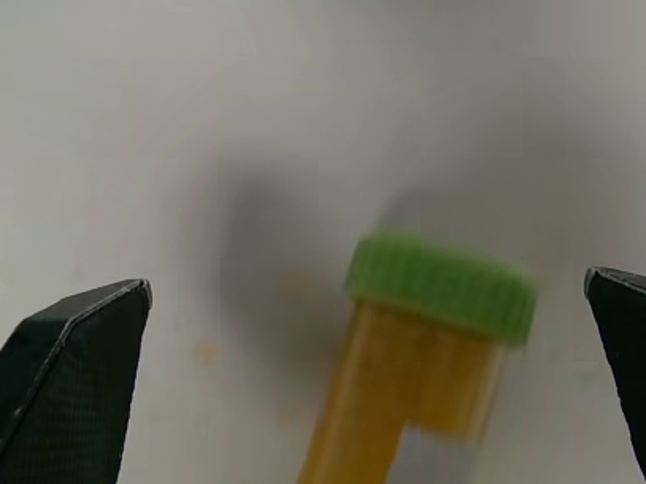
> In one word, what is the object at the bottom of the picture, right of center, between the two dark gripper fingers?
Bottle
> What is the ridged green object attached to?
It is on the end of a yellow-orange container.
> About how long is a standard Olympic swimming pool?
50 meters
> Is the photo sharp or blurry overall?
Blurry and soft
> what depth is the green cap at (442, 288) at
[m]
0.109 metres
